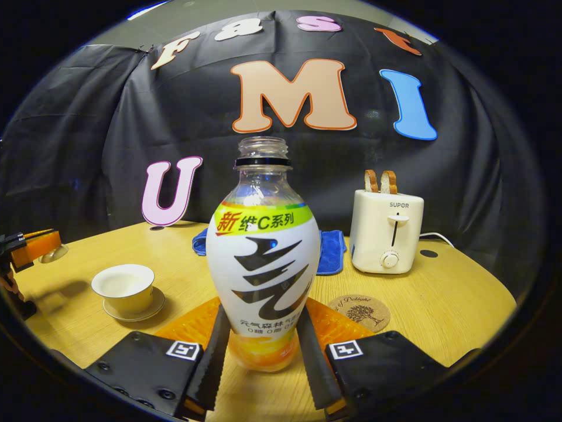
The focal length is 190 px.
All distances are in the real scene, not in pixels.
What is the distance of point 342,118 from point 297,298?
26.45 inches

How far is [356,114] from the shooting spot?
22.02 inches

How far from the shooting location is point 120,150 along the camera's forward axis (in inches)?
28.98

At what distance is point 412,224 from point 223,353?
1.311 ft

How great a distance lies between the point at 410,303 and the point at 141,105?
4.718 ft

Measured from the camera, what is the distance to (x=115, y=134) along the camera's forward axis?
2.326 feet

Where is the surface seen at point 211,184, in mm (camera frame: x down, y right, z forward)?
(-129, -292, 747)

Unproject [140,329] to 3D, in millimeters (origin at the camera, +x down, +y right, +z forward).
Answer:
(195, -198, 160)

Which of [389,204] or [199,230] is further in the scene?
[199,230]

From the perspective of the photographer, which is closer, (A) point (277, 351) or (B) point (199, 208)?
(A) point (277, 351)

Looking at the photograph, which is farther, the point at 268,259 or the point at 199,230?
the point at 199,230

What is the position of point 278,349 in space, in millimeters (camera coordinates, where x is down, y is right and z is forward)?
(120, 1, 108)

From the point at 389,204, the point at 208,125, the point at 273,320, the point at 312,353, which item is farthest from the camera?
the point at 208,125

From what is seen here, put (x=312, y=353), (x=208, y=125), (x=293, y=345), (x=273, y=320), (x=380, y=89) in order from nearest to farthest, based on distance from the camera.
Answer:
(x=312, y=353) < (x=273, y=320) < (x=293, y=345) < (x=380, y=89) < (x=208, y=125)

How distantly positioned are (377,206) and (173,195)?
82.8 centimetres

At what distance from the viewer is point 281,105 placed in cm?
57.7

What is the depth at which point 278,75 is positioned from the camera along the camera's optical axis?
0.535 metres

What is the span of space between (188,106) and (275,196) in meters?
0.894

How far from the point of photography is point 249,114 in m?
0.607

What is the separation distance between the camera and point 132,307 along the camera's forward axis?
0.546 feet

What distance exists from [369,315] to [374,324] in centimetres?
2.4

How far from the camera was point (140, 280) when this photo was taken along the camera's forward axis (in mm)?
209

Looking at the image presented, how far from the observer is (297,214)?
97 millimetres
